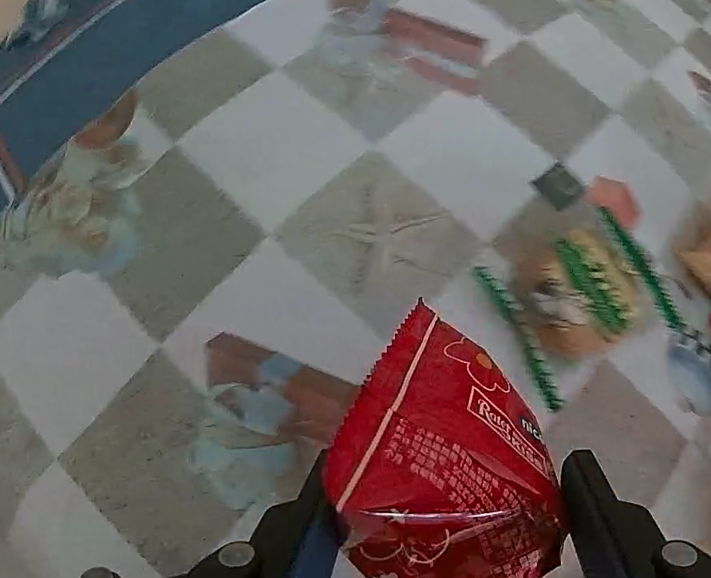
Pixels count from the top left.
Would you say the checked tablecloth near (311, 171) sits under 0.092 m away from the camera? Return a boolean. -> False
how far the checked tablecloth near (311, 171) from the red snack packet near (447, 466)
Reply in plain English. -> The distance separating the checked tablecloth near (311, 171) and the red snack packet near (447, 466) is roughly 0.148 m.
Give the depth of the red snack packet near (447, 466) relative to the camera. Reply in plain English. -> The distance from the camera to the red snack packet near (447, 466) is 0.090 m.
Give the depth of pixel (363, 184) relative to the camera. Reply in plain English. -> Pixel (363, 184) lies at roughly 0.205 m from the camera.
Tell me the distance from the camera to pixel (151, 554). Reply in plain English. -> From the lens, pixel (151, 554) is about 0.149 m away.
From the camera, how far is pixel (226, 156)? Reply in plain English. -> Measured from the camera, pixel (226, 156) is 0.205 m away.
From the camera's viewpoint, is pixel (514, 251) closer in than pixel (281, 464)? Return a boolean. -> False
